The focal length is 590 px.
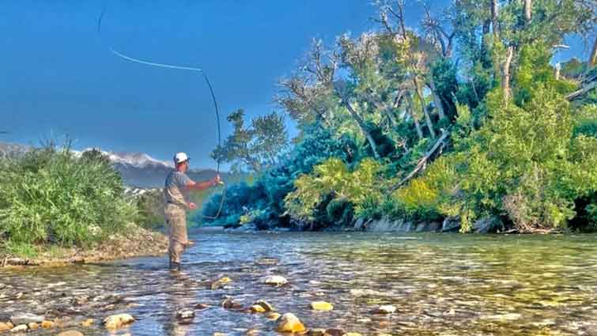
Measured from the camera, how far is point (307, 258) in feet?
40.1

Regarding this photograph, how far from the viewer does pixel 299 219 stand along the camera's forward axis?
3738 centimetres

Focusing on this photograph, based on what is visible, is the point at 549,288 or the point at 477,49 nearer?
the point at 549,288

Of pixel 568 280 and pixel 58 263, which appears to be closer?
pixel 568 280

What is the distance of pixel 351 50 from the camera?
42.4 metres

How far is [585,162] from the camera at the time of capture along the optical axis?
22438 millimetres

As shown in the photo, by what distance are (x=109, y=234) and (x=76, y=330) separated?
832cm

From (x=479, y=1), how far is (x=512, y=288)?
33329 mm

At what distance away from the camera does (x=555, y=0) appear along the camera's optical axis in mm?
35750

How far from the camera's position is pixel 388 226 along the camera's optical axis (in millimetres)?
30359

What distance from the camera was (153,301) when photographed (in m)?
6.44

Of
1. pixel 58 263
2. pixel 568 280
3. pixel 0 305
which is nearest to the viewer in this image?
pixel 0 305

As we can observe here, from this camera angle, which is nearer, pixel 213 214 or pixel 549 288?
pixel 549 288

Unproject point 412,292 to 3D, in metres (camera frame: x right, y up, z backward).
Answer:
(1.30, -1.43, -6.81)

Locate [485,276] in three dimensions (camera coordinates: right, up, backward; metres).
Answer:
(2.61, -1.51, -8.28)

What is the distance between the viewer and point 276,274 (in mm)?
9070

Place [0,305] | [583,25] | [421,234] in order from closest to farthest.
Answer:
[0,305], [421,234], [583,25]

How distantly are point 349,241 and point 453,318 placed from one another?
46.6ft

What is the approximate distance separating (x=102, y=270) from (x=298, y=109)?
160 ft

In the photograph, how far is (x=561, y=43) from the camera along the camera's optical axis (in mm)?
38344

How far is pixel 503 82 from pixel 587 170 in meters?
10.8

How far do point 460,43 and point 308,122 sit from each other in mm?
23368

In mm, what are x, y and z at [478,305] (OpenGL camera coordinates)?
(1775, -1354, -5852)
